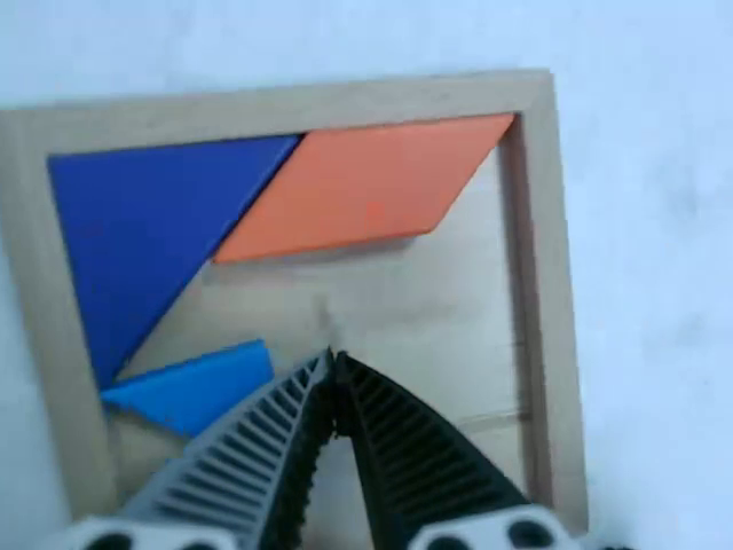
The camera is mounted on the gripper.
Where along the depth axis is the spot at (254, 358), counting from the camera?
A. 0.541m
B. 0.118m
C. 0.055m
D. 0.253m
B
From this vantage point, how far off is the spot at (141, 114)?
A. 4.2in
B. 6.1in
A
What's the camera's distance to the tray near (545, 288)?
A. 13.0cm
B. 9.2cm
A
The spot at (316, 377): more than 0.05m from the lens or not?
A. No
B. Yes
B
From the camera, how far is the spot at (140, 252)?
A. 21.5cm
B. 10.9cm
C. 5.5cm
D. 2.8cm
B
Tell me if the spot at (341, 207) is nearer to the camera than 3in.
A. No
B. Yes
A
